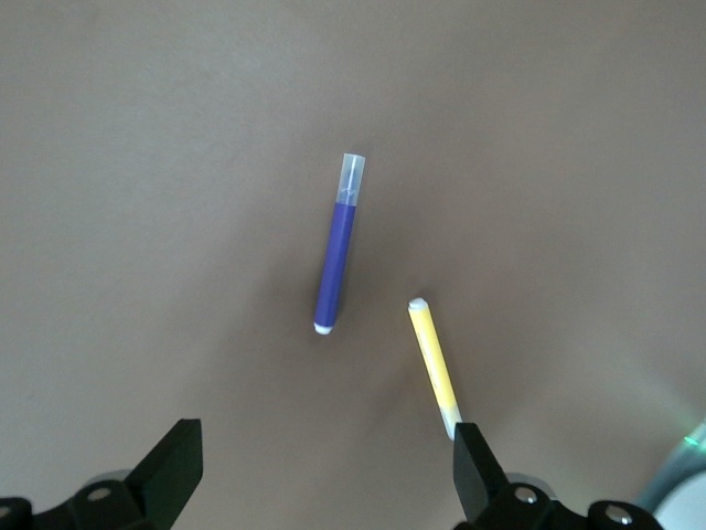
Given the purple pen at pixel (351, 171), is the yellow pen at pixel (420, 314) down or up from it in the picture? -> down
which way do i move the gripper sideways to get away from the yellow pen at pixel (420, 314)? -> left
